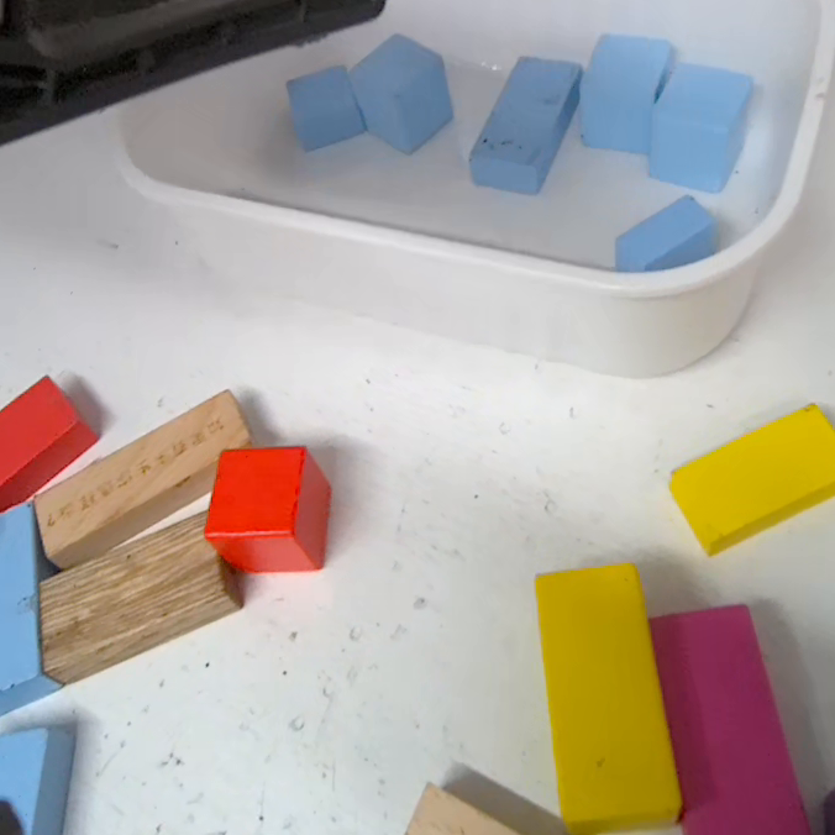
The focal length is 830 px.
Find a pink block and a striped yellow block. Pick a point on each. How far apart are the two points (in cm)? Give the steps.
Pink block: pixel (744, 810), depth ≈ 20.2 cm
Striped yellow block: pixel (613, 754), depth ≈ 20.2 cm
Offset across the image ≈ 3.4 cm
Depth offset = 20.2 − 20.2 = 0.0 cm
Distance = √(offset across the image² + depth offset²) = √(3.4² + 0.0²) = 3.4 cm
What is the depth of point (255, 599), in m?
0.270
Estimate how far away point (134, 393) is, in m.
0.324
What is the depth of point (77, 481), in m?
0.288
